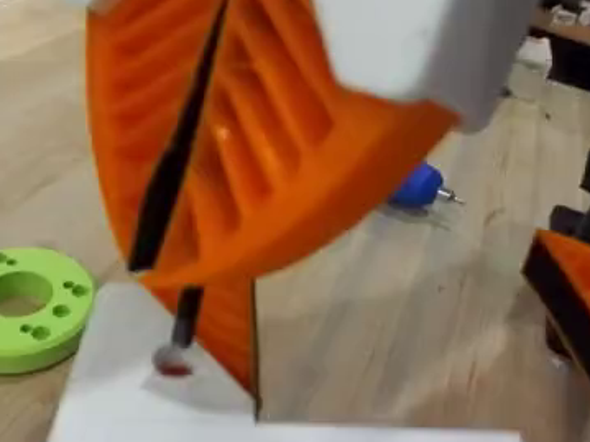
Work out how far the dark screw located at x=175, y=345 is from the camera's viewpoint.
1. 12.7 centimetres
2. 2.7 centimetres
3. 27.3 centimetres
4. 5.9 centimetres

1

Work out how far the surface at x=331, y=27 is from the camera's viewpoint.
1. 2.3 centimetres
2. 9.9 centimetres
3. 4.8 centimetres
4. 1.1 centimetres

2

Work out how far the surface at x=387, y=71 is from the camera's viewpoint.
1. 5.5 centimetres
2. 9.4 centimetres
3. 27.2 centimetres
4. 16.0 centimetres

2

Work out how far the surface at x=96, y=421 is from the camera's viewpoint.
1. 18.2 centimetres
2. 10.1 centimetres

2

Work out how far the surface at x=288, y=189 is from the camera's viewpoint.
1. 7.6 centimetres
2. 16.1 centimetres
3. 11.0 centimetres
4. 23.6 centimetres

3

